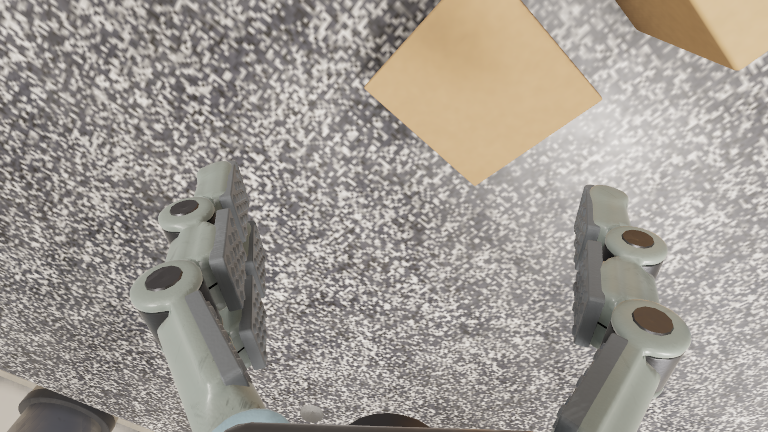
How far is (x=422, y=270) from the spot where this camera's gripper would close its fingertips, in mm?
176

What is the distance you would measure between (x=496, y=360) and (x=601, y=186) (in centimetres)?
28.6

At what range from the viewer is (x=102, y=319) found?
377mm

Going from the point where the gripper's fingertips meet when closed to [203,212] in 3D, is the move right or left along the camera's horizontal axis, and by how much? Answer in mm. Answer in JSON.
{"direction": "left", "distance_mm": 60}

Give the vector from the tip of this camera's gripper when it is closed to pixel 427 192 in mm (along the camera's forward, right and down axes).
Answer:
(127, 20, -14)

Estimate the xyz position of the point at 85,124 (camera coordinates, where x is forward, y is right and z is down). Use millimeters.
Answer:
(259, -196, -60)

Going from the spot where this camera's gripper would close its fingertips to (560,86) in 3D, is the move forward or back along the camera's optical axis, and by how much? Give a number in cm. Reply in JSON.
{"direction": "forward", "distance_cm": 4.9}

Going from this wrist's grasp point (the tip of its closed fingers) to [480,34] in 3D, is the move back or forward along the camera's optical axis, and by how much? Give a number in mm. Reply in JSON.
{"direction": "forward", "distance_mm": 39}

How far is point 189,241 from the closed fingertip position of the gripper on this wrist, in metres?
0.075

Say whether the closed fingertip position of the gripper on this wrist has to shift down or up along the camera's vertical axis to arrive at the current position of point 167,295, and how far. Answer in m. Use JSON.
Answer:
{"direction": "down", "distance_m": 0.019}

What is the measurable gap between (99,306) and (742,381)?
603 millimetres

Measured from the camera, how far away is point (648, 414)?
409 millimetres

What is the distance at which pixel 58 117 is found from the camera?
25.7 centimetres

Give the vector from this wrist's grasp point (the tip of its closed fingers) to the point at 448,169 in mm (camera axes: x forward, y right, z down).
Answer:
(115, 33, -28)

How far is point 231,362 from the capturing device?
7.0 cm

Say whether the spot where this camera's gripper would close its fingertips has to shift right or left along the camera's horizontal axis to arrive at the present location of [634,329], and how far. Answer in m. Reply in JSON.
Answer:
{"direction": "right", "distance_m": 0.044}

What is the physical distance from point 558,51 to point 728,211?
0.612 ft

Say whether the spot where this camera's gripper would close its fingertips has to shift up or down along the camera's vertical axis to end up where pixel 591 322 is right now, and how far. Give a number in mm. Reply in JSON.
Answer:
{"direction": "down", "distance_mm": 29}

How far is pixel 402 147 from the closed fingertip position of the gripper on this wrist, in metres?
0.116

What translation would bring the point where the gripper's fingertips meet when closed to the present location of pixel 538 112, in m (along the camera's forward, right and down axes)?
(0.059, 0.071, -0.051)
